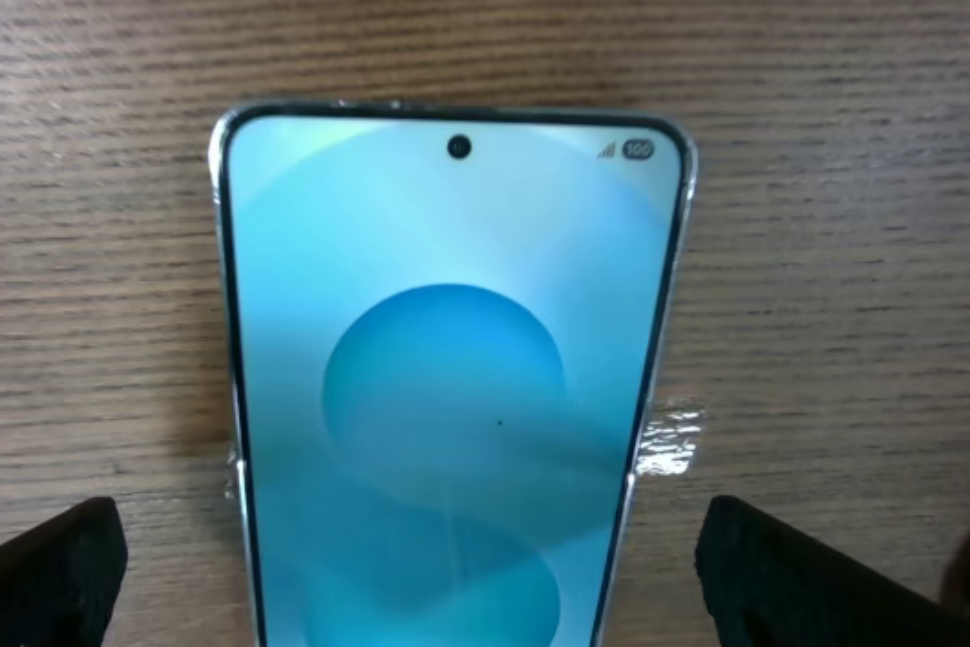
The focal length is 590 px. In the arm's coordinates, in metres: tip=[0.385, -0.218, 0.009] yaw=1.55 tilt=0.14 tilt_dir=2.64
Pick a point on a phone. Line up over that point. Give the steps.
Phone: at (453, 236)
Where the gripper would land: (406, 490)
Gap right in the picture: about 0.007 m
Gap up in the picture: about 0.045 m
Picture right, in the arm's axes = (cos(yaw), sin(yaw)) = (cos(1.55), sin(1.55)) = (0.021, 1.000)
Picture up, in the arm's axes = (-sin(yaw), cos(yaw)) = (-1.000, 0.021)
Move = gap right * picture right + gap up * picture up = 0.007 * (0.021, 1.000) + 0.045 * (-1.000, 0.021) = (-0.045, 0.008) m
Target = tip + move = (0.385, -0.218) + (-0.045, 0.008) = (0.340, -0.210) m
Length of the move = sqrt((-0.045)^2 + 0.008^2) = 0.046 m
Lined up to begin with (within 0.02 m)? 0.046 >= 0.02, so no
